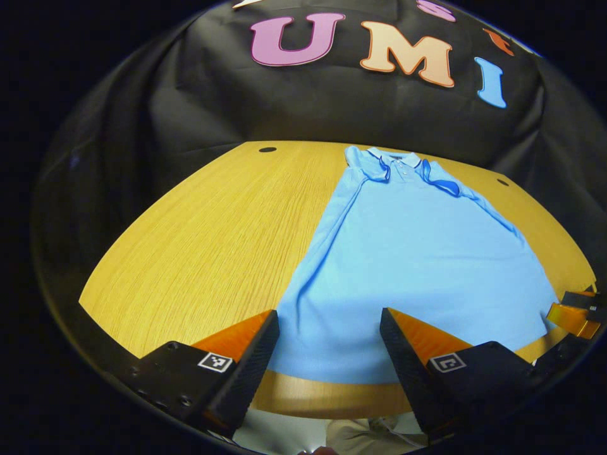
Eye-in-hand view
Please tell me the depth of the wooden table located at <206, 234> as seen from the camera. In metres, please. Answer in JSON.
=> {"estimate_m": 0.258}
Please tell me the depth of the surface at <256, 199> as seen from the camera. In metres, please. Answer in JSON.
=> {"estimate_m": 0.324}
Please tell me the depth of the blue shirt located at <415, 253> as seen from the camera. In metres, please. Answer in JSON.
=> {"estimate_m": 0.213}
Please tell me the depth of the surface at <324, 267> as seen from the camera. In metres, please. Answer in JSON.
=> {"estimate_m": 0.205}
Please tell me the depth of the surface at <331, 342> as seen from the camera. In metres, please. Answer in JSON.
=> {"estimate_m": 0.139}
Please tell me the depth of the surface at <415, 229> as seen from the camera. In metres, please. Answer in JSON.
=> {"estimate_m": 0.248}
